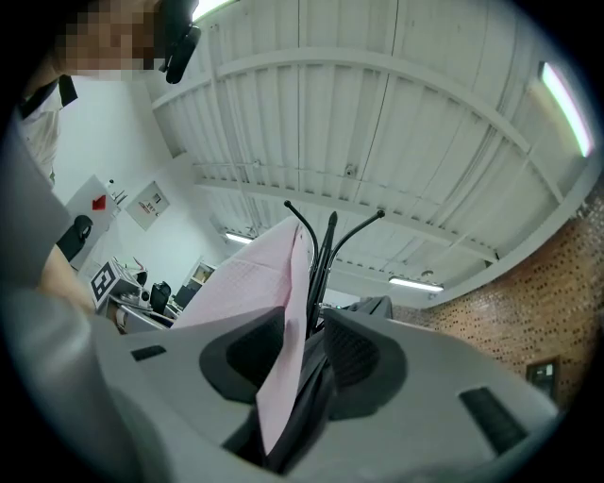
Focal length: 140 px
Input: Depth of pixel (253,157) from the viewer?
Output: Depth: 1.62 m.
Input: I'd like the distance from the camera to pixel (223,245).
Output: 3.66 m from the camera.
Input: the camera and pixel (227,212) more than 1 m apart? Answer yes or no.
Output: yes
Input: Depth estimate for pixel (425,231), please.
Output: About 1.49 m from the camera.
Input: How far is pixel (221,178) from where the picture was taken?
Output: The depth is 2.08 m.
